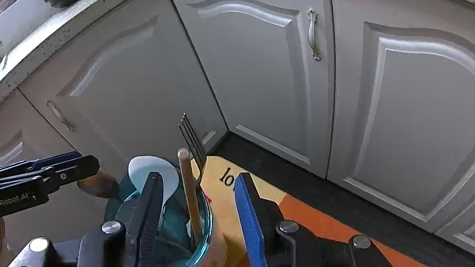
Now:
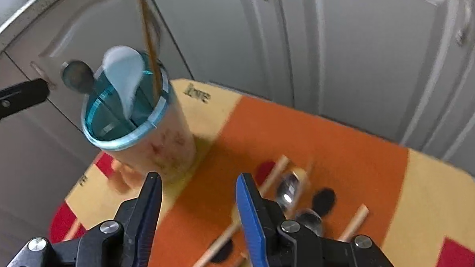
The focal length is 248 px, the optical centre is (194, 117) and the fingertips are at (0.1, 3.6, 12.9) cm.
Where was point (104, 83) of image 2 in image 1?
[130, 188]
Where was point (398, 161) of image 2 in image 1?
out of view
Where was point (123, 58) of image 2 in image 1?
[152, 165]
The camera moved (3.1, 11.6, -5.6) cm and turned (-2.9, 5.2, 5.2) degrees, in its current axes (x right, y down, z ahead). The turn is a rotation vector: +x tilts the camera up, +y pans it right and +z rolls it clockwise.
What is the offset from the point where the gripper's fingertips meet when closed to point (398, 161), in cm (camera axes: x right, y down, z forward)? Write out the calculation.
In image 1: out of view, so can't triangulate
Estimated depth: about 22.5 cm
Right of the camera: about 25.2 cm
Down from the camera: about 5.4 cm
From the fingertips = (right, down, depth) - fingertips = (25.2, 5.4, 22.5) - (0.1, 3.6, 12.9) = (25.1, 1.8, 9.6) cm
Between the fingers? no
